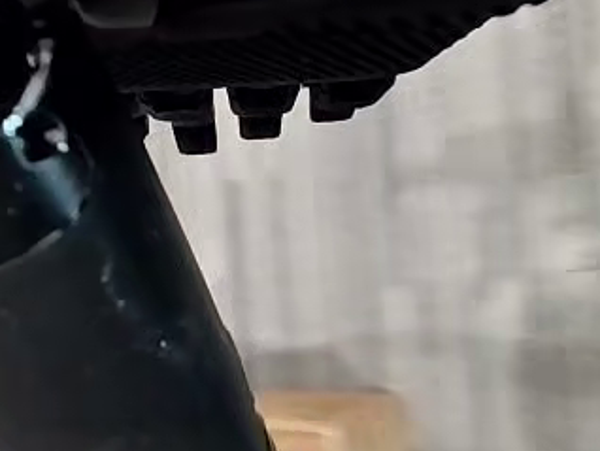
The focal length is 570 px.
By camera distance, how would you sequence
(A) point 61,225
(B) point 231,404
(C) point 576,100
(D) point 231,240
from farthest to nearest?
(D) point 231,240 → (C) point 576,100 → (B) point 231,404 → (A) point 61,225

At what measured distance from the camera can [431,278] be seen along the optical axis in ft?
2.308

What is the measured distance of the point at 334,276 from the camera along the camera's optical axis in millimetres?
765

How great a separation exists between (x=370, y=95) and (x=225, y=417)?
6.6 centimetres

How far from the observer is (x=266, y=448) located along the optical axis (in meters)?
0.091

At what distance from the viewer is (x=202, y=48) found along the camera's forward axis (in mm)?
66

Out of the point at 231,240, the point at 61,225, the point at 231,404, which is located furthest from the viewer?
the point at 231,240

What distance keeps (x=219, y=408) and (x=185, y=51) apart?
0.151 ft

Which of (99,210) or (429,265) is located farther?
(429,265)

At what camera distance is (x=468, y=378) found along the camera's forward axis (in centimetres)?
66.6

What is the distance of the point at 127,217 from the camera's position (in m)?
0.063

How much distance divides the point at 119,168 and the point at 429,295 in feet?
2.185

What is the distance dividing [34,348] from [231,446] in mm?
33

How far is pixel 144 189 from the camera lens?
2.61 inches

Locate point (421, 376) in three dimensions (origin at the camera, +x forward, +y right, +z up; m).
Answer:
(0.692, 0.140, -0.179)

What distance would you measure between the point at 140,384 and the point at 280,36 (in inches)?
1.71

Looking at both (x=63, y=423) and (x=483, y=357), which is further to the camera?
(x=483, y=357)

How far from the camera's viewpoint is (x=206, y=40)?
0.064 metres

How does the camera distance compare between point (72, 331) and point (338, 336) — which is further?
point (338, 336)

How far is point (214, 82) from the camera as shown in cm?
7.6

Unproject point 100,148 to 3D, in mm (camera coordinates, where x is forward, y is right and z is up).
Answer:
(60, -21, 8)

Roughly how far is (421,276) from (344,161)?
182mm

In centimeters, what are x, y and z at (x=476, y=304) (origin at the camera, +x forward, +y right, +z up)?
(67.5, 19.2, -9.0)
